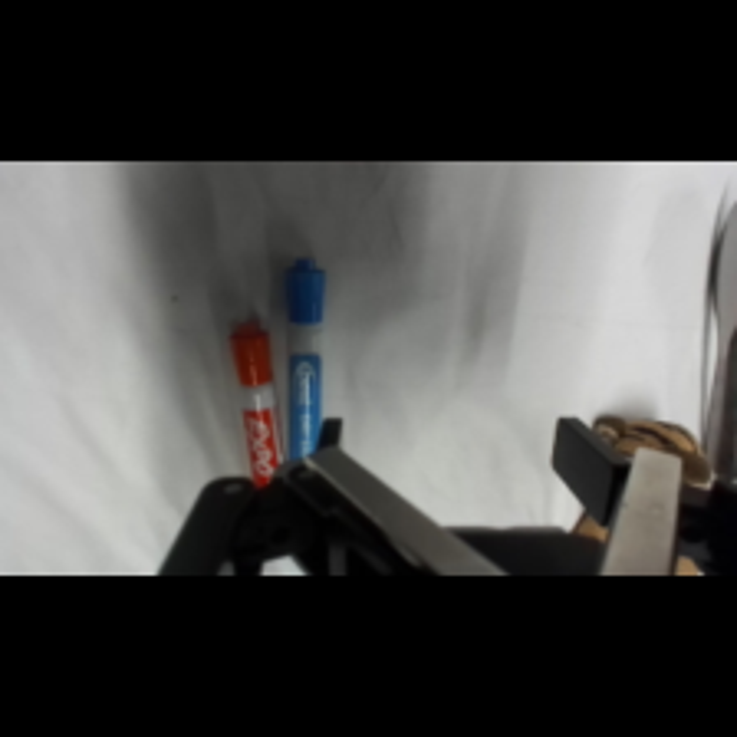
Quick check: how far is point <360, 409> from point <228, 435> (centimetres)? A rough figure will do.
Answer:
7cm.
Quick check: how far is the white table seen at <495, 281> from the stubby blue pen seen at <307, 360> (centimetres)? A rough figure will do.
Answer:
11cm.
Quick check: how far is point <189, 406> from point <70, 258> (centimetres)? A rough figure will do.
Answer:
8cm.
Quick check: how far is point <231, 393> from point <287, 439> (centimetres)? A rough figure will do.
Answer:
4cm.
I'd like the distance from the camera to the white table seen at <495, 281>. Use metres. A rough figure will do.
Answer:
0.21m.
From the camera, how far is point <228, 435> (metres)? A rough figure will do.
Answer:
0.21m.
